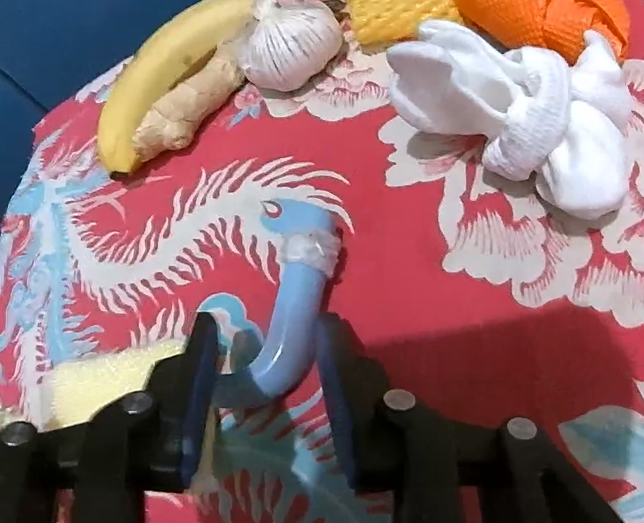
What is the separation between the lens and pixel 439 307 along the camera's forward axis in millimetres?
123

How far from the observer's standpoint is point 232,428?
13.0cm

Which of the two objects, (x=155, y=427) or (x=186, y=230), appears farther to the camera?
(x=186, y=230)

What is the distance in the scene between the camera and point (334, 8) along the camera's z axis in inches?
7.27

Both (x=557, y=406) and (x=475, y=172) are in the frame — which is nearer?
(x=557, y=406)

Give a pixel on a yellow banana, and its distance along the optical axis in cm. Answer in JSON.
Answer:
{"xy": [170, 61], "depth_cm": 20.8}

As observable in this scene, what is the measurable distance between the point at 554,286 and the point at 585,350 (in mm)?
23

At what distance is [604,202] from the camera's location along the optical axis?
0.096 m

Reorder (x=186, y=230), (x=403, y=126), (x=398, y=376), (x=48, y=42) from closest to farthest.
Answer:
1. (x=398, y=376)
2. (x=403, y=126)
3. (x=186, y=230)
4. (x=48, y=42)

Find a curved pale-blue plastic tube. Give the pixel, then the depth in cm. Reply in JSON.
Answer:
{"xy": [293, 312], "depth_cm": 12.8}

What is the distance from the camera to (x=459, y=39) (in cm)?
10.0

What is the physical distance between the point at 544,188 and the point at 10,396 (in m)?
0.276

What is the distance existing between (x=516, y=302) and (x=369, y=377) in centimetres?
5.4

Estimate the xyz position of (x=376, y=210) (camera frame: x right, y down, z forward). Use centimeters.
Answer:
(2.0, -1.8, 14.5)

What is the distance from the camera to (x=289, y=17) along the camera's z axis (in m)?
0.161

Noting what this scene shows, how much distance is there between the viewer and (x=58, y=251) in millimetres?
211

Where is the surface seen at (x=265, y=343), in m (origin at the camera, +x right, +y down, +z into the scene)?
(-0.018, 0.026, 0.128)

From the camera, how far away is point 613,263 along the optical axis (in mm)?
106

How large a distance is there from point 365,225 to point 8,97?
49.2 cm

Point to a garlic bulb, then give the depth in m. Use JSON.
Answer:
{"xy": [289, 44], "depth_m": 0.162}

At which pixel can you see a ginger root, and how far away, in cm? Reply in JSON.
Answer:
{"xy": [190, 100], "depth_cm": 19.0}
